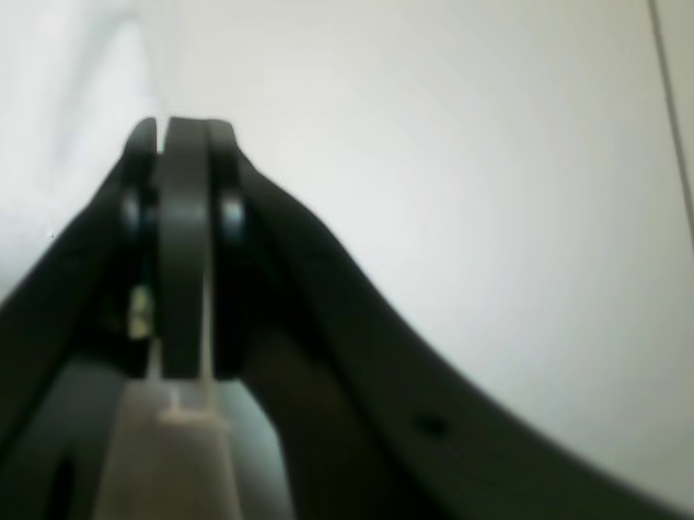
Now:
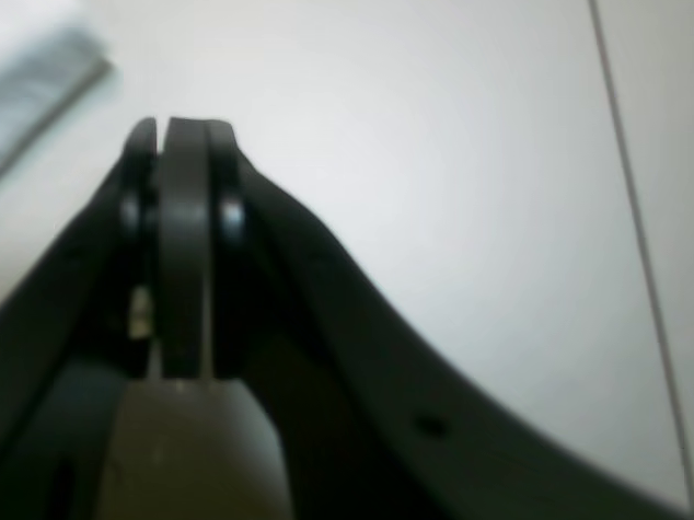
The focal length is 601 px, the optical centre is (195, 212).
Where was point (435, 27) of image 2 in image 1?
[510, 122]
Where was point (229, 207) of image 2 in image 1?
on the gripper
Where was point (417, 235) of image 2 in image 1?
[487, 309]
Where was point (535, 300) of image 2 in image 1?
[595, 376]
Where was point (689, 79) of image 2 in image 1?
out of view
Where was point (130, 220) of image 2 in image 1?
on the gripper
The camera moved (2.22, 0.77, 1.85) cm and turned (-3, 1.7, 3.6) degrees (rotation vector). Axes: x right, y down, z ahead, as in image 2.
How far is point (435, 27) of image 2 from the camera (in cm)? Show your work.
Match in image 1: (510, 122)
Lens distortion: small
With the camera's turn undone = (510, 122) rotated by (3, -1.7, -3.6) degrees = (483, 72)
Disparity in x = 483 − 435 = 48 px
Pixels from centre = 483 − 195 = 288 px
Depth = (focal length × move right − pixels from centre × move ahead) / disparity = (601 × 2.22 − 288 × 1.85) / 48 = (1334.22 − 532.8) / 48 = 801.42 / 48 = 16.7 cm
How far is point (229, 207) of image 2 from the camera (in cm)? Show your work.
Match in image 1: it moves with the camera, so can't triangulate
Depth by eye ≈ 9.6 cm
